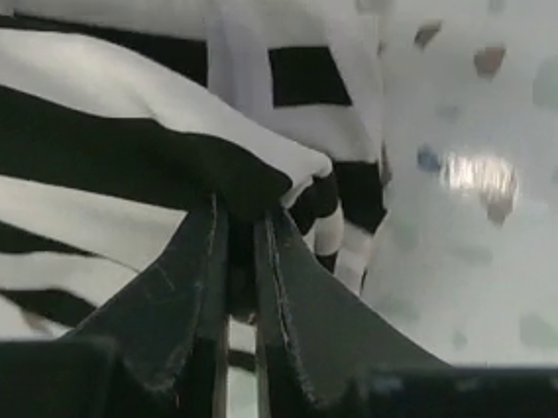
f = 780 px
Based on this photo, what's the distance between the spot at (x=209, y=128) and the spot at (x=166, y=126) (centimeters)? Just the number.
0.9

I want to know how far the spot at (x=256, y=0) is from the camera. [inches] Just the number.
9.8

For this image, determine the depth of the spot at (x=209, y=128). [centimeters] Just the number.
14.8

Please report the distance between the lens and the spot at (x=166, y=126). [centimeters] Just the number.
15.0

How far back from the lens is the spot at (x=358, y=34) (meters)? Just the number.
0.243

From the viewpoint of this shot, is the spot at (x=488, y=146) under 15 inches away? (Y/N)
Y

